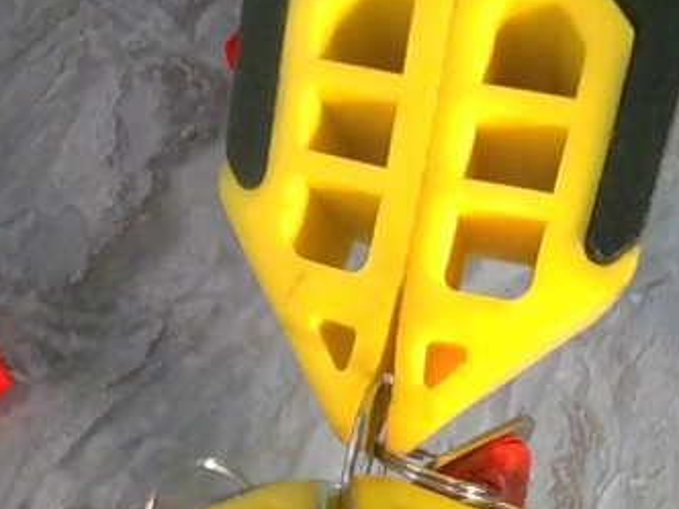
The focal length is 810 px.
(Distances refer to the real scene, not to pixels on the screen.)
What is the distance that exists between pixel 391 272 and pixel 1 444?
0.30 m

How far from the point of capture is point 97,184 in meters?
0.46

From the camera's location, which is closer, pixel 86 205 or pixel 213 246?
pixel 213 246

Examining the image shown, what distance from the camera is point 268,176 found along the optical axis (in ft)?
0.32

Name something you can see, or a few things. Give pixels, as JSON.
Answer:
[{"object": "red key", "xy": [489, 460]}]

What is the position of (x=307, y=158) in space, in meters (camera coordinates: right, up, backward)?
(-0.004, 0.012, -0.096)

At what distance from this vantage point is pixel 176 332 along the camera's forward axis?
0.38 m

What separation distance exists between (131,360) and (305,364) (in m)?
0.29

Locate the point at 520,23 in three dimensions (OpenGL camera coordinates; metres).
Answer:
(0.021, 0.027, -0.092)

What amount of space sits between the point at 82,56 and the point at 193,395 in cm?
30.9

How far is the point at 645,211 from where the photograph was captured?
0.286 feet

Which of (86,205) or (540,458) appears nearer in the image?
(540,458)

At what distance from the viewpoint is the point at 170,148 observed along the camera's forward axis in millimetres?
475

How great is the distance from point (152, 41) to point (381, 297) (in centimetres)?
51.0

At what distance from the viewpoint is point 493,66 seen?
9.4 centimetres

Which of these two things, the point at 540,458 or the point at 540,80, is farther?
the point at 540,458

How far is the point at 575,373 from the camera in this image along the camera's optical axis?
0.34 meters

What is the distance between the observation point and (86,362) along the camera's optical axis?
37.2 centimetres
